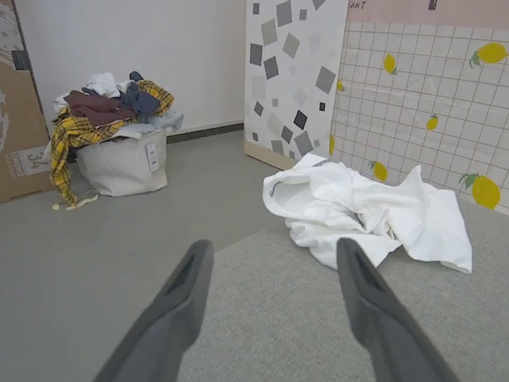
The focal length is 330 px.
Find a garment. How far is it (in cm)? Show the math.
Location: (97, 108)
Endpoints: (68, 105), (130, 118)
Size in pixels = √((130 - 68)² + (118 - 105)²) = 63 px
Physical size ≈ 21.1 cm
Depth = focal length · physical size / size in pixels = 330 · 21.1 / 63 = 110.5 cm
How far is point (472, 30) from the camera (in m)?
0.835
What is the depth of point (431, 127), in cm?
99.7
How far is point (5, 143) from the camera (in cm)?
117.5
